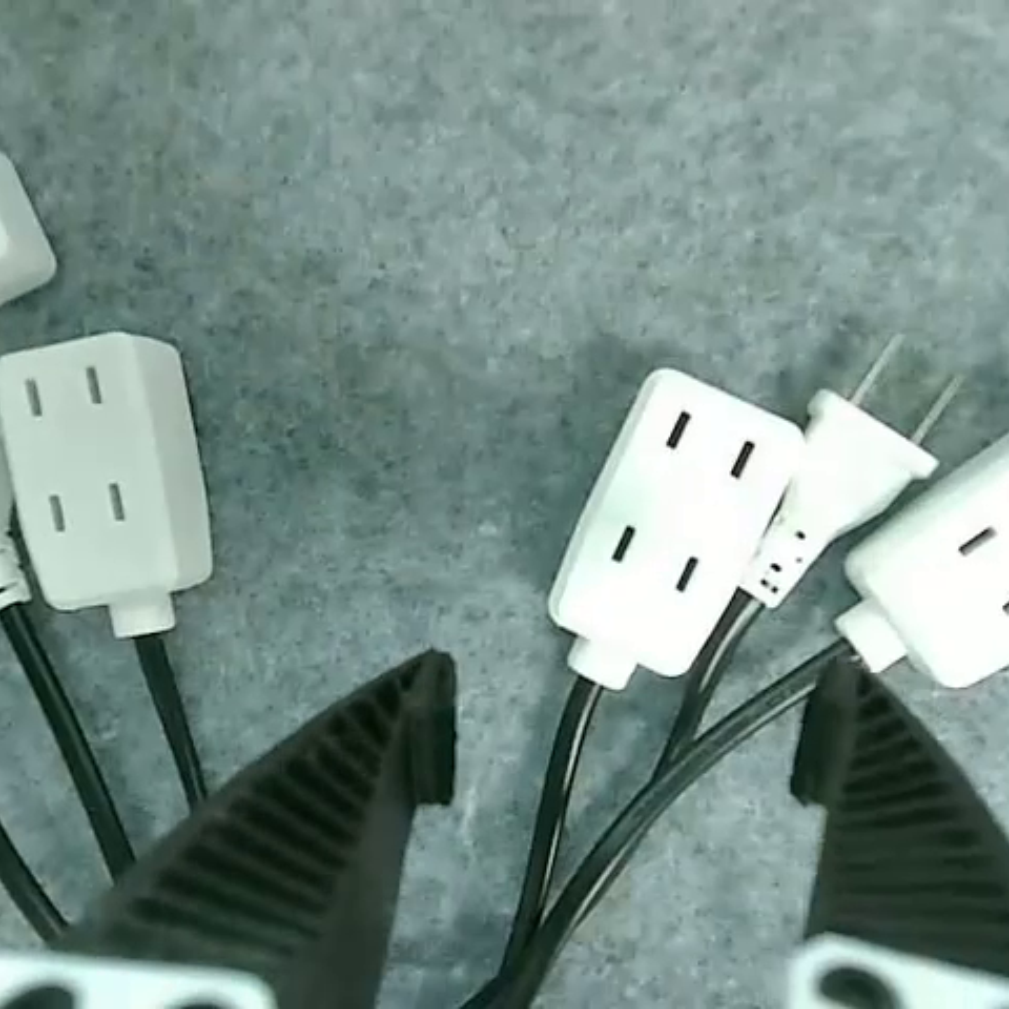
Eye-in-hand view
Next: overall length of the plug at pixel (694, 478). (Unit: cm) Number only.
5.5

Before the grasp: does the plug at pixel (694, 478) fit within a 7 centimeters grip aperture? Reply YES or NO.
YES

